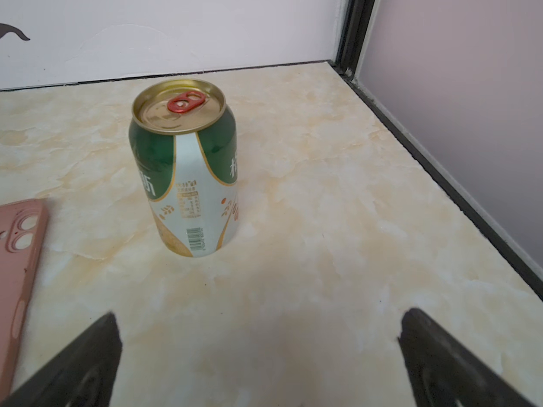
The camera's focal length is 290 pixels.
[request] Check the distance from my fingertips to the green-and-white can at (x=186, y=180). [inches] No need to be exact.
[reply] 4 inches
